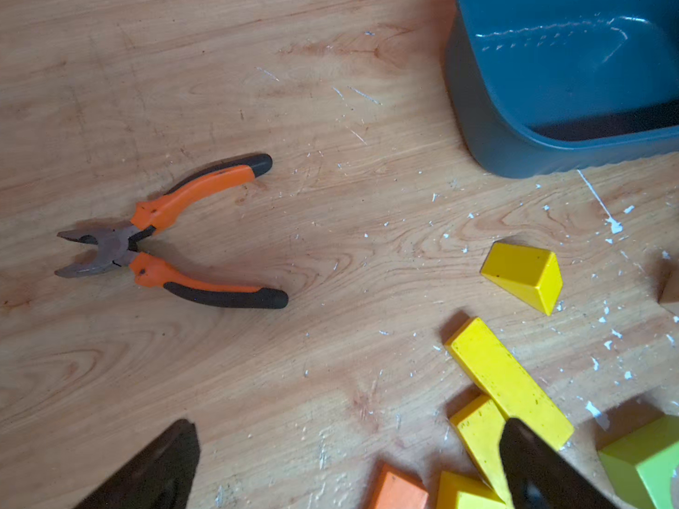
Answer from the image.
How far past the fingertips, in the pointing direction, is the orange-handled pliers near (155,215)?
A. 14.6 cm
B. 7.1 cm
A

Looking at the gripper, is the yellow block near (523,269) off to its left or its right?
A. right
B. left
A

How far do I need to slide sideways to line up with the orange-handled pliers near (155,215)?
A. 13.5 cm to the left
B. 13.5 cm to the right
A

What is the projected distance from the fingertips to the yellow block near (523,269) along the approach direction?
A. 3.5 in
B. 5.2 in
B

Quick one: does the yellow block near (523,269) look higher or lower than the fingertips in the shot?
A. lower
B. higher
B

